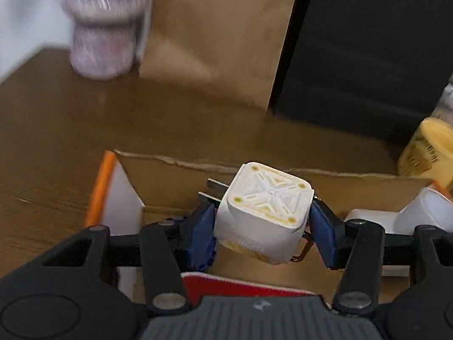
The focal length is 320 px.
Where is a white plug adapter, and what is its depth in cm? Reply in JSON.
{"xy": [265, 212], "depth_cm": 13.5}
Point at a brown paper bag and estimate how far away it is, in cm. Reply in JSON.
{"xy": [223, 8], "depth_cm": 41.3}
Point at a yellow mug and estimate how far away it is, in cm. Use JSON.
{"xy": [442, 159], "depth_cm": 36.8}
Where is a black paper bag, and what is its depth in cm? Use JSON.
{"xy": [384, 25], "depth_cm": 39.0}
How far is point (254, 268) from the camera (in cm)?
25.6
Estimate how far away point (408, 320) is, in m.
0.05
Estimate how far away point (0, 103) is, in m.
0.32
